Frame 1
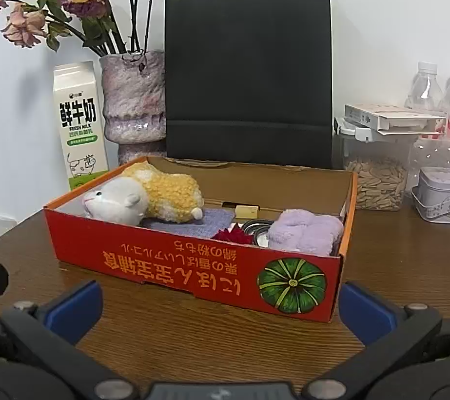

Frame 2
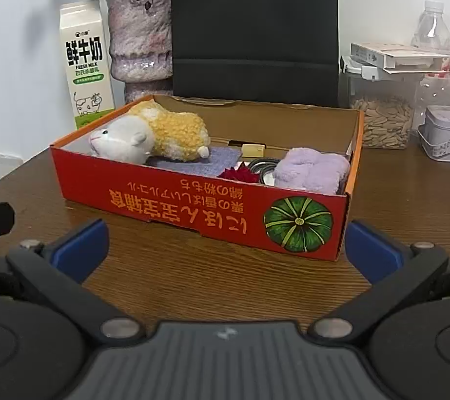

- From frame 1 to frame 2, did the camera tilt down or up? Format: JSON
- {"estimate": "down"}
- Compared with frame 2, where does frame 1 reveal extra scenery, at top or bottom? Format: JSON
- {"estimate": "top"}
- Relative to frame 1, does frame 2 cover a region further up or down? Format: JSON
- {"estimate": "down"}
